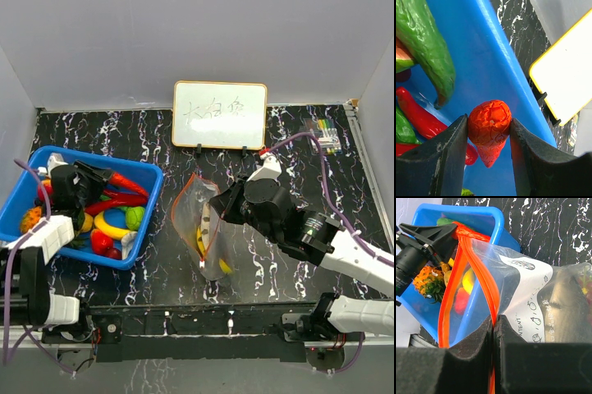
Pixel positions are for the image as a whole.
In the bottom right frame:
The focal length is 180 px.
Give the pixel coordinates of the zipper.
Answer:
(454,279)

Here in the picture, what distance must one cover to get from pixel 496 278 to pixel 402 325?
2.210 ft

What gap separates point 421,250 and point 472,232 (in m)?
0.13

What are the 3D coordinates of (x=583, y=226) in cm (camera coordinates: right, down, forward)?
(17.9, -14.1, 34.4)

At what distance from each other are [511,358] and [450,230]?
412 mm

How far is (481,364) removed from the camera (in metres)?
0.08

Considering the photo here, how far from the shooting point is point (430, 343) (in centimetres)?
66.2

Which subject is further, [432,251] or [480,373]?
[432,251]

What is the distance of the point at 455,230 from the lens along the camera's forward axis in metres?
0.41

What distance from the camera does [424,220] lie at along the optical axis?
0.58 metres

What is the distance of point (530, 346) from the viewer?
0.03 meters

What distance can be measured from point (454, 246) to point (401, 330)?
46.2 centimetres

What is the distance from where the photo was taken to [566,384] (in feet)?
0.09

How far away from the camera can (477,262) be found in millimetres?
161

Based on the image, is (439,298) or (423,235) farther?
(439,298)

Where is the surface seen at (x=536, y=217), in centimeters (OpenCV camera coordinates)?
(10.3, -18.9, 42.0)

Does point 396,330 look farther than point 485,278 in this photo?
Yes

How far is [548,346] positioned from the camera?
33 mm
